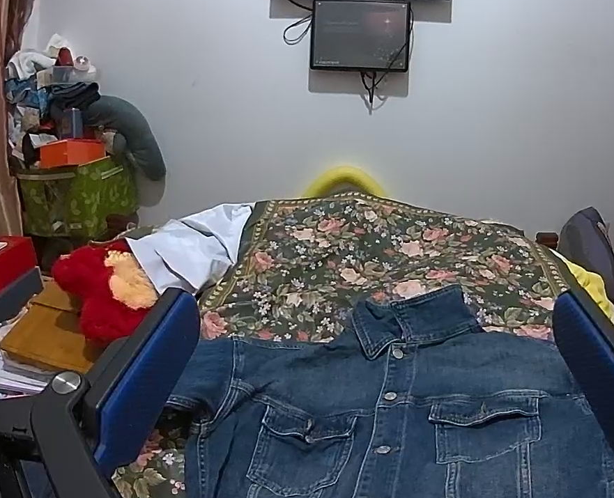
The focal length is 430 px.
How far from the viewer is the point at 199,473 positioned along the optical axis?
17.53 inches

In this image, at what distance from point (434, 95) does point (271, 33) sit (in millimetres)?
751

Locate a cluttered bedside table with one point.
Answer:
[20,343]

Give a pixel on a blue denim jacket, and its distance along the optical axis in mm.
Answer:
(396, 461), 430 mm

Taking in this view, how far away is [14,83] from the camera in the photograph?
1553 mm

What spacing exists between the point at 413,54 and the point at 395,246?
1015 millimetres

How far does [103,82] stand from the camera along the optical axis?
5.986 feet

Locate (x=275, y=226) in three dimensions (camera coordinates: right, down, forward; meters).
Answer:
(-0.078, -0.056, 1.059)

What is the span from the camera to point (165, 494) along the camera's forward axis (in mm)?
423

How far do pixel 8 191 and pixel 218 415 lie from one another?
5.357 feet

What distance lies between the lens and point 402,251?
997 mm

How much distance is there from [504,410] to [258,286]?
1.746 feet

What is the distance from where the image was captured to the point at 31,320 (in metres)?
0.776

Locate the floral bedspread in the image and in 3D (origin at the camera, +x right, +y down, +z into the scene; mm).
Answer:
(375, 252), at (159, 9, 991)

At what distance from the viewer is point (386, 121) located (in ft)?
5.686

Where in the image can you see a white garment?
(194, 252)

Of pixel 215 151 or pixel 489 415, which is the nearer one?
pixel 489 415

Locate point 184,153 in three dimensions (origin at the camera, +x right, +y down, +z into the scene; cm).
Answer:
(-58.1, -42.3, 191.1)

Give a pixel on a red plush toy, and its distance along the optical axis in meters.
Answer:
(104, 294), 0.742 meters

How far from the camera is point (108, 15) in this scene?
5.577 feet

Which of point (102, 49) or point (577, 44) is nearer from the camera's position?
point (577, 44)

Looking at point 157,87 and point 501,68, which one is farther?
point 157,87
